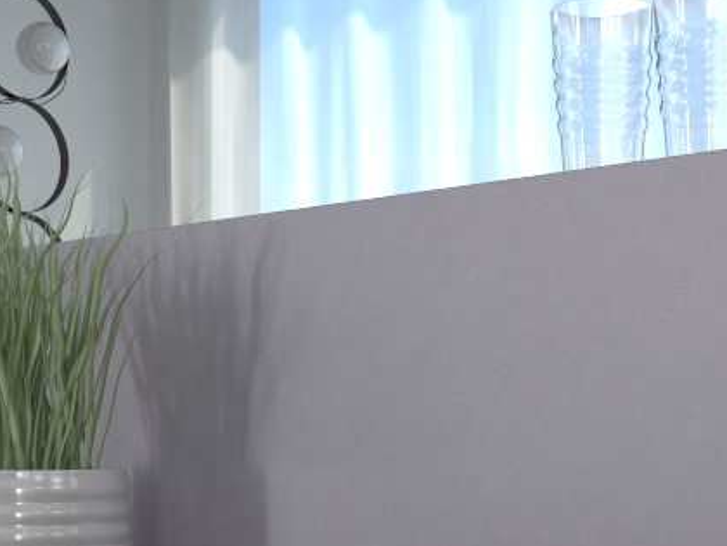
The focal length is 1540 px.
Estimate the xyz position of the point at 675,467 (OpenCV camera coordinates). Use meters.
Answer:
(0.20, 0.12, 0.96)

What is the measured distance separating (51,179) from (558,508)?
15.5ft

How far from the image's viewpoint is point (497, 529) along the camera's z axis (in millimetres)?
1045

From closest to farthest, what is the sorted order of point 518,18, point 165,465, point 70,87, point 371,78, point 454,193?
point 454,193 < point 165,465 < point 518,18 < point 371,78 < point 70,87

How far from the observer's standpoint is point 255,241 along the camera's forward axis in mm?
1222

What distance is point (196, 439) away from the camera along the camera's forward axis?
1248mm

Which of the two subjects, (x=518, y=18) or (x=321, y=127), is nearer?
(x=518, y=18)

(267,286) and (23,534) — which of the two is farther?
(267,286)

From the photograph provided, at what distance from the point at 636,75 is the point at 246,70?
176 inches

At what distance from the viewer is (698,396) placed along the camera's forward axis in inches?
37.6

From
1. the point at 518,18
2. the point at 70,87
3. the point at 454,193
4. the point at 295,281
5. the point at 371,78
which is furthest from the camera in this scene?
the point at 70,87

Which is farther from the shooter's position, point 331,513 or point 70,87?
point 70,87

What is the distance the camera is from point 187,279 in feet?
4.16

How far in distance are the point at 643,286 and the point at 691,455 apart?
113 mm

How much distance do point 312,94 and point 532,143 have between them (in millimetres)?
918

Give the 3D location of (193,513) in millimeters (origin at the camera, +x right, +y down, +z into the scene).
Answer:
(-140, 197, 1245)

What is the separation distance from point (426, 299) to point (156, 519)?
0.33 meters

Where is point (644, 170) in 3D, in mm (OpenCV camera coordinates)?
(181, -65, 996)

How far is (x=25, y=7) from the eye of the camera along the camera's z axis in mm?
5525

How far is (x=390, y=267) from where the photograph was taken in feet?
3.70

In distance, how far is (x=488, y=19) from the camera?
481 cm

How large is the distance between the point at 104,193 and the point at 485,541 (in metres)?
4.82

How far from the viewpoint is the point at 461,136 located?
15.7 feet
